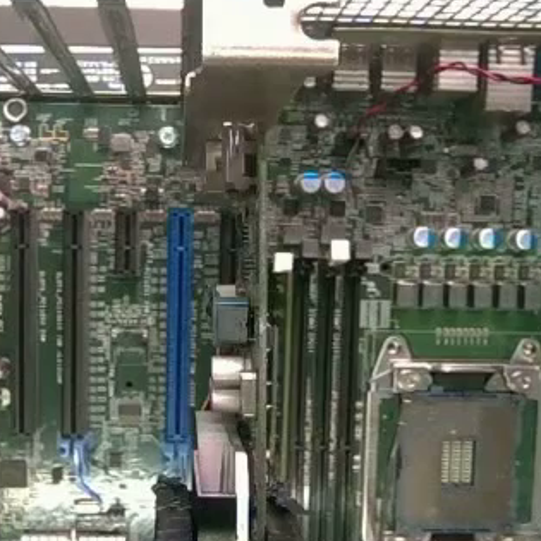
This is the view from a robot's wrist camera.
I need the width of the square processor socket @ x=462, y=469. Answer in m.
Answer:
Approximately 0.056 m.
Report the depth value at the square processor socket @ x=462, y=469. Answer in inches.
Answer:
10.9 in from the camera.
